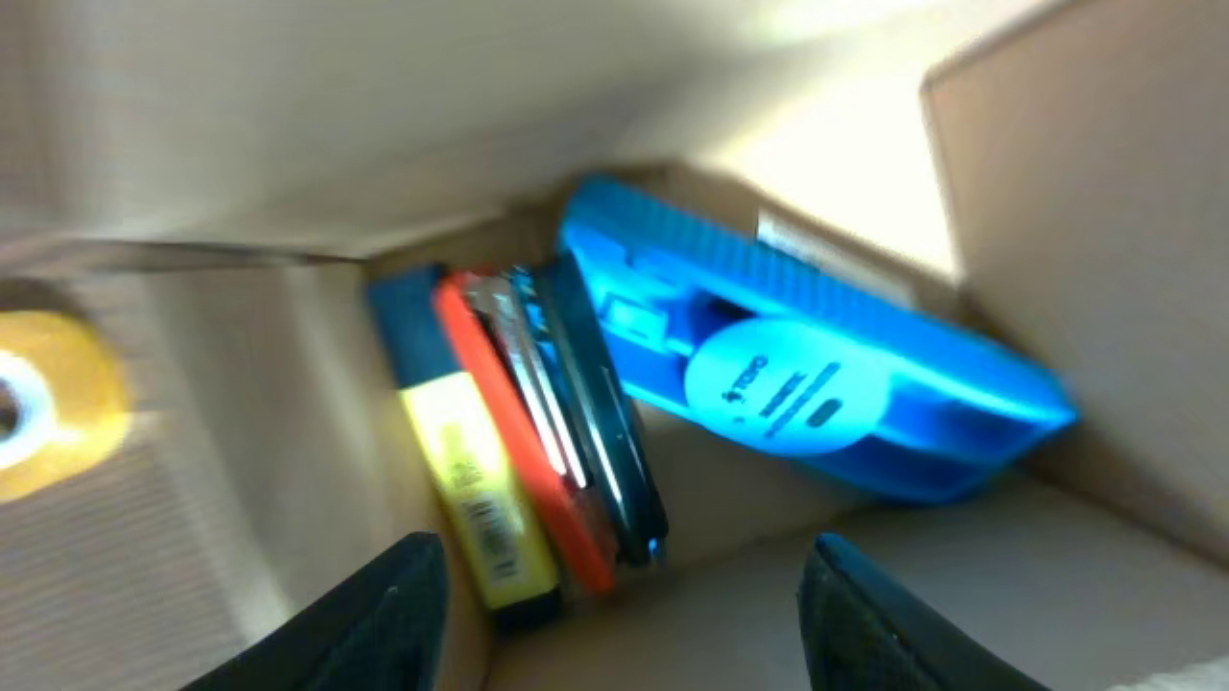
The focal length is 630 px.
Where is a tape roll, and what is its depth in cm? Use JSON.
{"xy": [66, 413], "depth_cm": 18.0}
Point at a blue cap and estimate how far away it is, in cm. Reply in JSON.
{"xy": [415, 344], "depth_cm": 17.8}
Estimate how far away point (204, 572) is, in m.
0.201
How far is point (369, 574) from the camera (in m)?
0.077
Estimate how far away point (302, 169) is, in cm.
10.3
